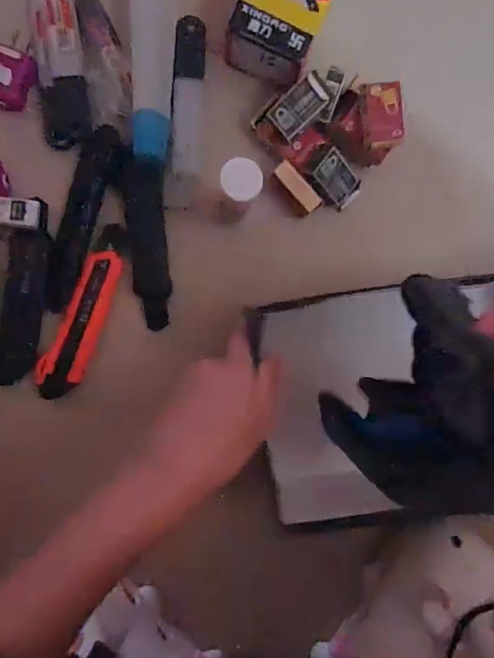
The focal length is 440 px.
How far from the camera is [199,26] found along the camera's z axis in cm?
37.5

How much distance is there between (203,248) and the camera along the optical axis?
411 millimetres

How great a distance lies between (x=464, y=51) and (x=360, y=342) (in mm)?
266

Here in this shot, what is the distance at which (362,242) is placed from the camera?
45.2 cm

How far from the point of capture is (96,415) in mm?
405

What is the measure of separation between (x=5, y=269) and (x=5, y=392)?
0.353 feet

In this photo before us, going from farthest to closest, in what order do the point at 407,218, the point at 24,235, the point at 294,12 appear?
the point at 407,218 > the point at 24,235 > the point at 294,12

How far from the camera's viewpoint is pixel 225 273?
419 millimetres

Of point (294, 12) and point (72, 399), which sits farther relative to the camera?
point (72, 399)

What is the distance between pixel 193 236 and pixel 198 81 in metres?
0.130

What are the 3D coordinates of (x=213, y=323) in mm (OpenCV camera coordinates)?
(-32, -6, 424)

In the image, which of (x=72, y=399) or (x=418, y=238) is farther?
(x=418, y=238)

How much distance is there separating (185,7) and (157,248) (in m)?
0.201

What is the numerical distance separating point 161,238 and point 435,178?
10.69 inches

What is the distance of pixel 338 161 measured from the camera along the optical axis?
38.2cm

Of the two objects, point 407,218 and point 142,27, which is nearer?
point 142,27

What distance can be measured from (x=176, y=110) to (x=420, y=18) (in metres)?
0.226

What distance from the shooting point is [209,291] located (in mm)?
420

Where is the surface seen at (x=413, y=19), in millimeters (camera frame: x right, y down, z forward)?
(146, -271, 388)

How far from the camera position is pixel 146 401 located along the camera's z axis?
415 millimetres

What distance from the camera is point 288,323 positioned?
1.415 ft

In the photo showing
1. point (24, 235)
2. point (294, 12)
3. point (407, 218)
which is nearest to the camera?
point (294, 12)

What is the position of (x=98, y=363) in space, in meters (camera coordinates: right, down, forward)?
(-0.137, 0.031, 0.408)
